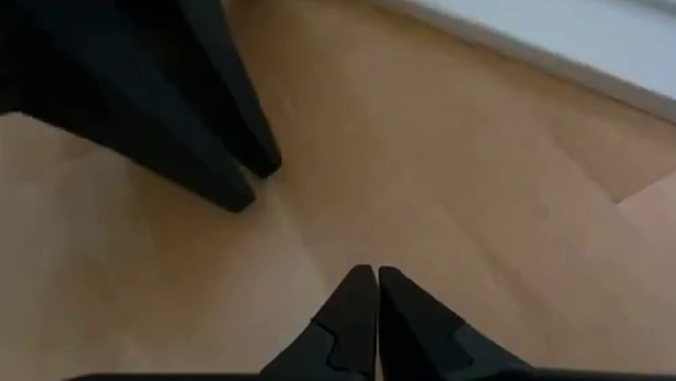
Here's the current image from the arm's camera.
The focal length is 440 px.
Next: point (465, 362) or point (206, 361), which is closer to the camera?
point (465, 362)
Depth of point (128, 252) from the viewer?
144 mm
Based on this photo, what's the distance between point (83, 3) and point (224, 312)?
89 mm
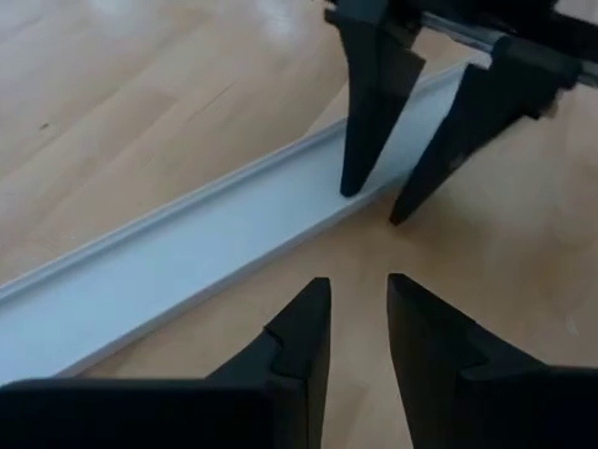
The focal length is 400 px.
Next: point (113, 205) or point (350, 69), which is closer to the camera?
point (350, 69)
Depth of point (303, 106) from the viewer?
244 mm
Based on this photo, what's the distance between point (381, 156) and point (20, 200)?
188 mm
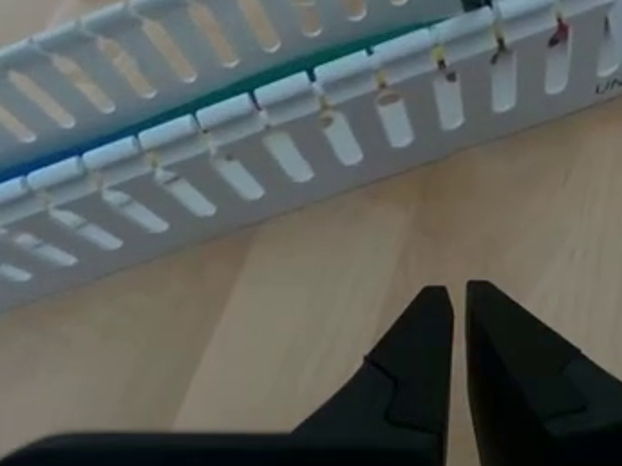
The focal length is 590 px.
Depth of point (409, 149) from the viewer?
152 mm
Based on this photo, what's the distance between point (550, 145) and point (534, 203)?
18 mm
